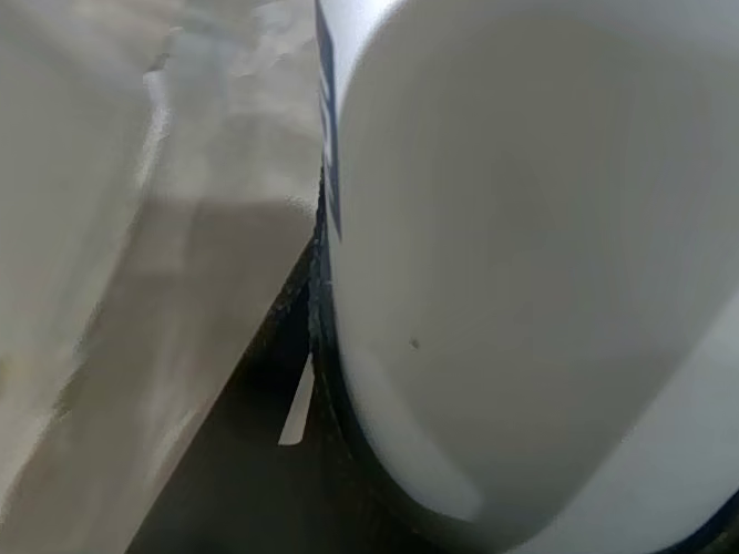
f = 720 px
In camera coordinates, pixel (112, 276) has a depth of 28.0 centimetres.
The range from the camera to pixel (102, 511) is 25.6 centimetres.
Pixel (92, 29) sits 31.0 centimetres from the camera.
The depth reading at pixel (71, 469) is 26.0 centimetres.
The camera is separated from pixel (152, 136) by 29.4 centimetres.
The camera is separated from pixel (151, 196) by 29.0 centimetres.
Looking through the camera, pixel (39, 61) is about 21.6 centimetres away.
